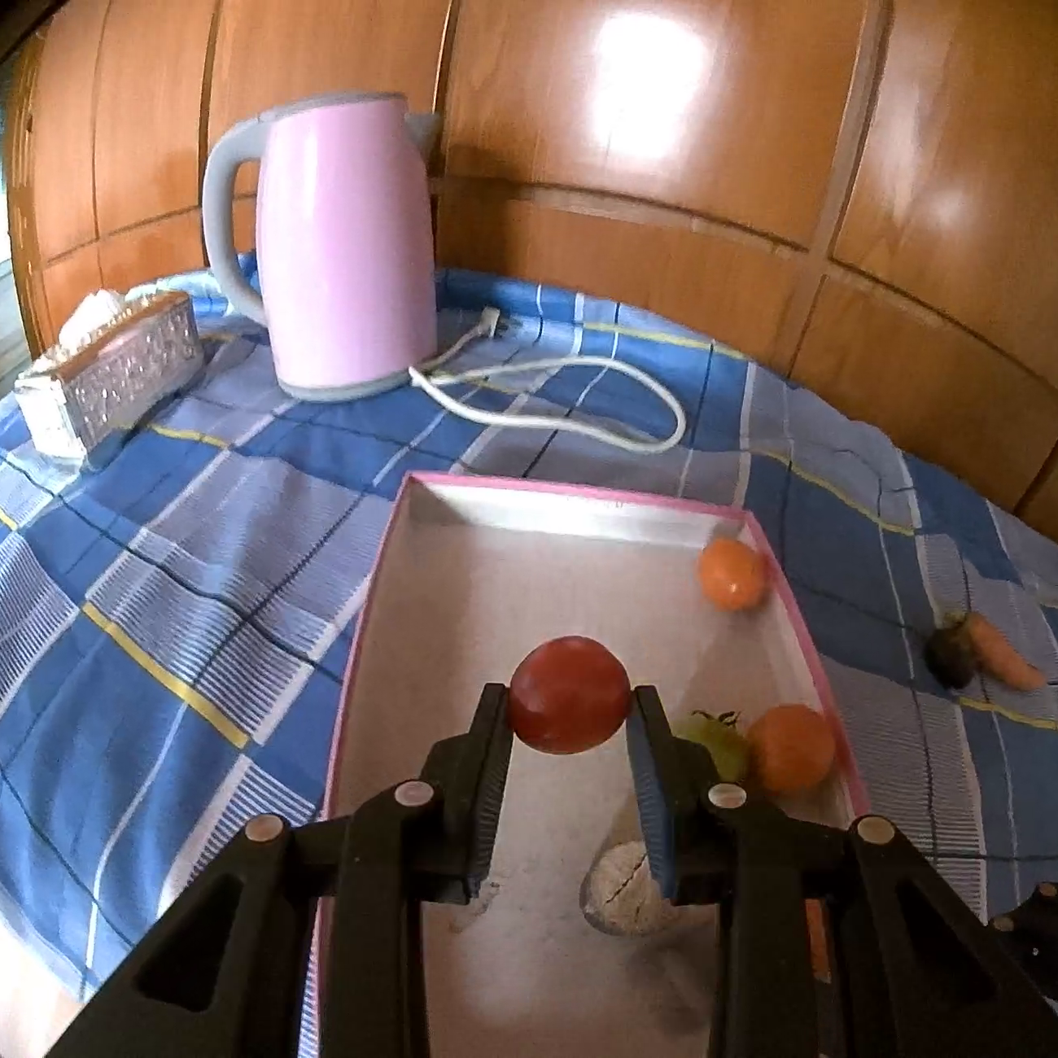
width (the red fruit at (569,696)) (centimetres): 2.8
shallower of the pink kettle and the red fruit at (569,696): red fruit
